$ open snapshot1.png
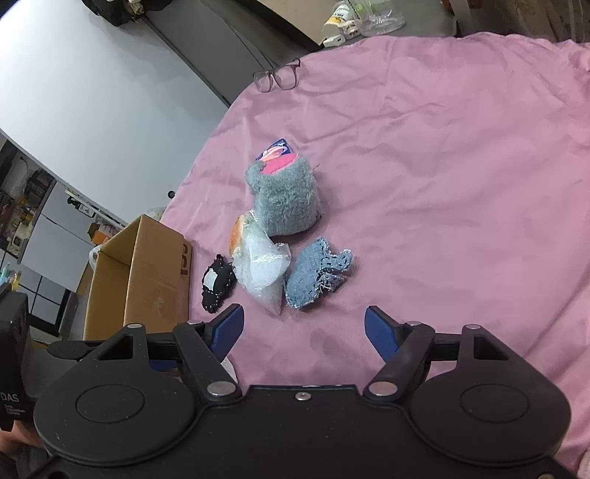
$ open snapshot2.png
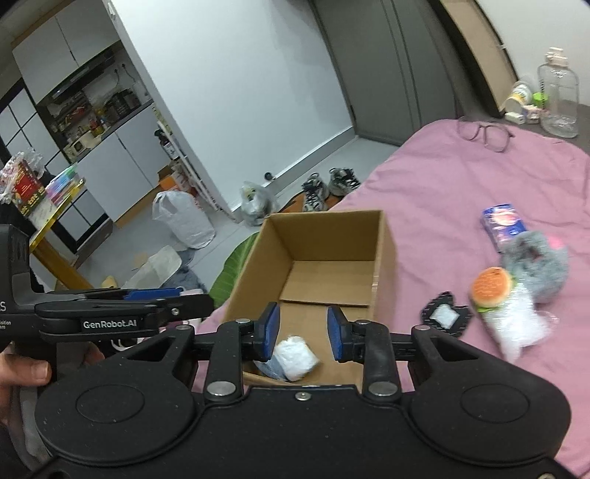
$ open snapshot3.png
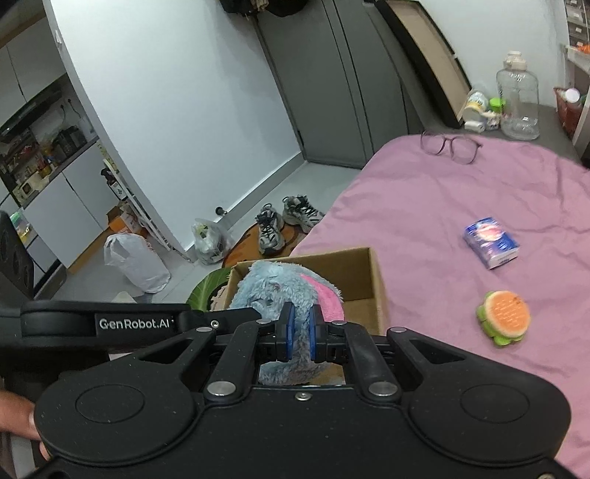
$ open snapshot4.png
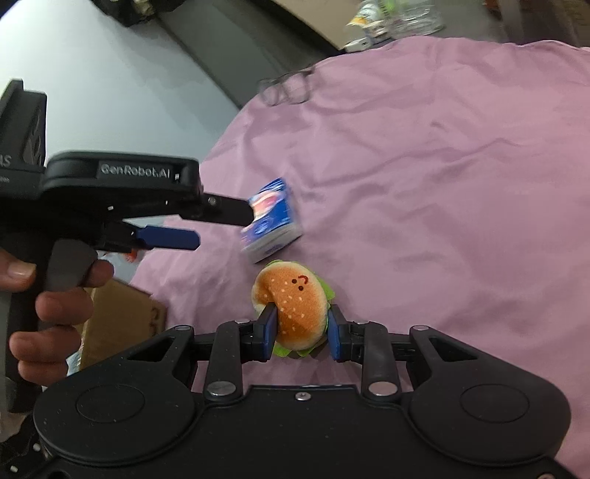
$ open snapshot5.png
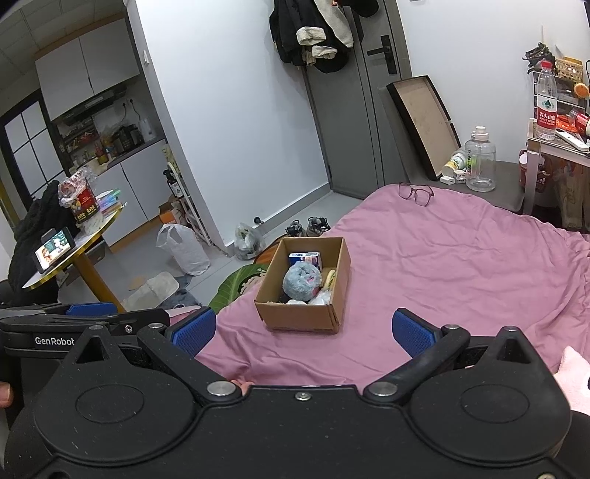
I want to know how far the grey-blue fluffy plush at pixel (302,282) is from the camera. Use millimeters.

roughly 562 mm

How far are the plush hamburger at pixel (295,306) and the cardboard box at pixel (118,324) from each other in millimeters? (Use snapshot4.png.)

roughly 216 mm

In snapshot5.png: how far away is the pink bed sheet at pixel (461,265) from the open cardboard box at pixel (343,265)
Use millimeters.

roughly 275 mm

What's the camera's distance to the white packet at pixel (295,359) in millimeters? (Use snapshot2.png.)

roughly 275 mm

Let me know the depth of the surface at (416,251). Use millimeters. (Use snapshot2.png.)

roughly 351 mm

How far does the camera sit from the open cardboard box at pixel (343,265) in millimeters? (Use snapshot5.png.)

roughly 572 mm

